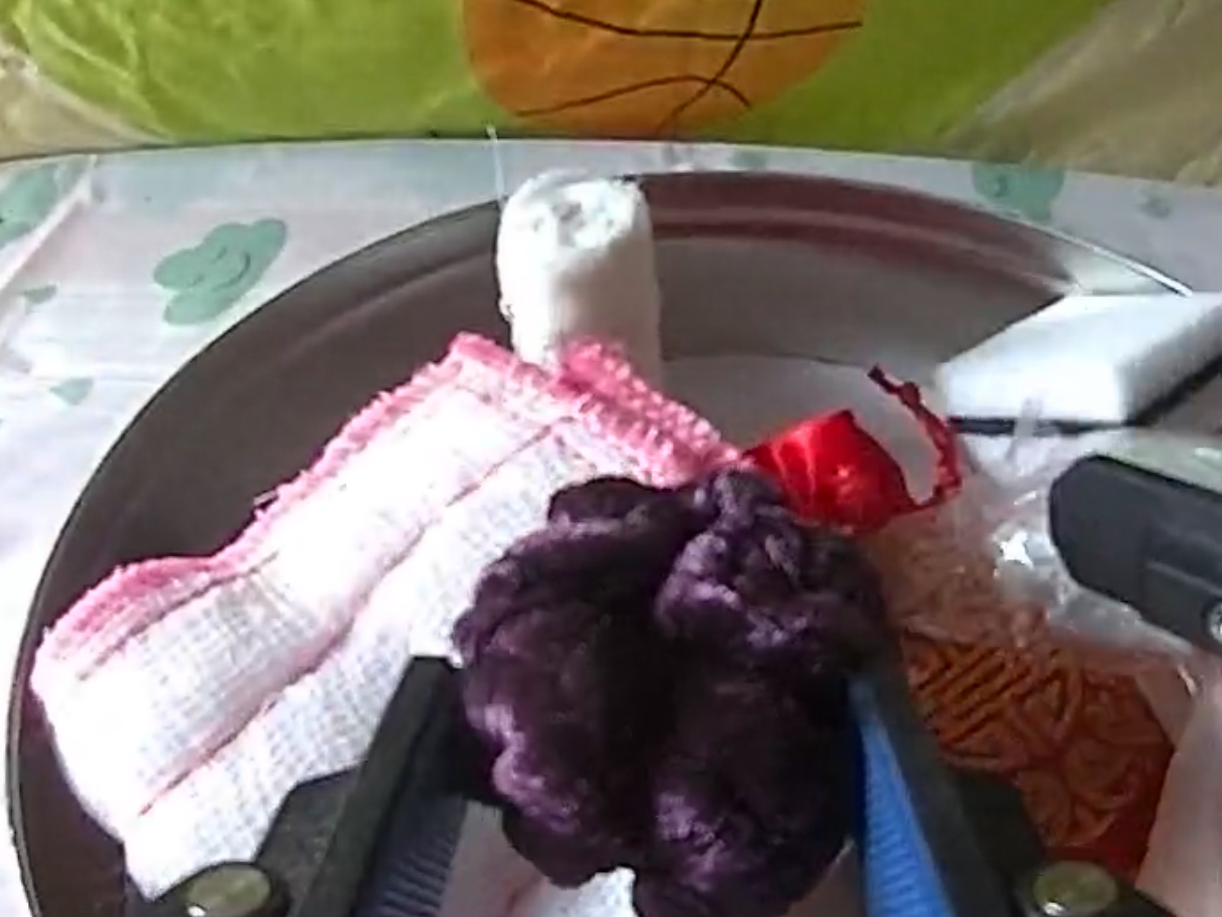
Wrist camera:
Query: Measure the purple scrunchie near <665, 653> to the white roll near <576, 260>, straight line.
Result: about 11.3 cm
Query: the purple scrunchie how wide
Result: about 4.9 cm
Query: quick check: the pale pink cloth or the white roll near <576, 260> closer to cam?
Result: the pale pink cloth
